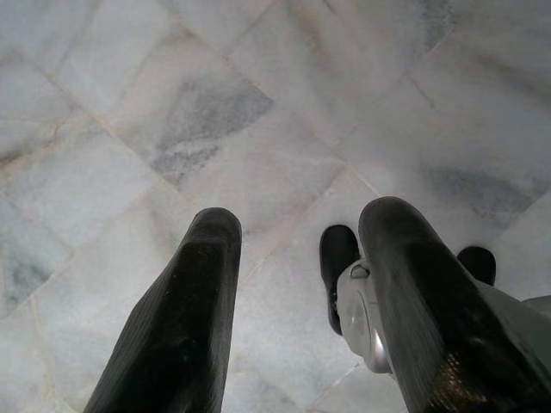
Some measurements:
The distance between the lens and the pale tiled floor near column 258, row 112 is 65 centimetres.
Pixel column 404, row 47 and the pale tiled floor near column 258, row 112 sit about 29 centimetres from each other.
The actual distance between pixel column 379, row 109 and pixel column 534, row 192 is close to 31 centimetres.
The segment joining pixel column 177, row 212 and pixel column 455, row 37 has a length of 60 centimetres.
